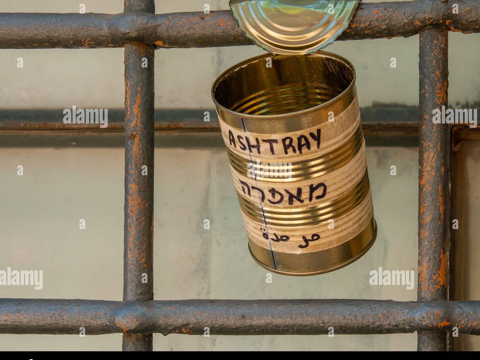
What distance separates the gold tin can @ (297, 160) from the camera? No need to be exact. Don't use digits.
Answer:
Four hundred sixty-four millimetres.
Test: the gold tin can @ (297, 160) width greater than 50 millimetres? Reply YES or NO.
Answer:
YES.
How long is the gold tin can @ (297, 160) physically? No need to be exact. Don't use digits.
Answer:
One hundred twenty-eight millimetres.
